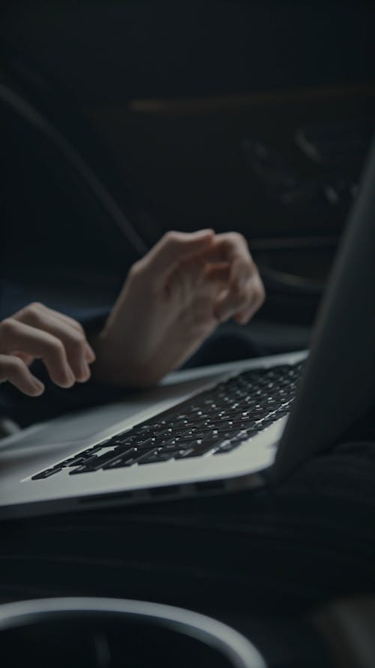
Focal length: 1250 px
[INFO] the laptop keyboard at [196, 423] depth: 0.766 meters.
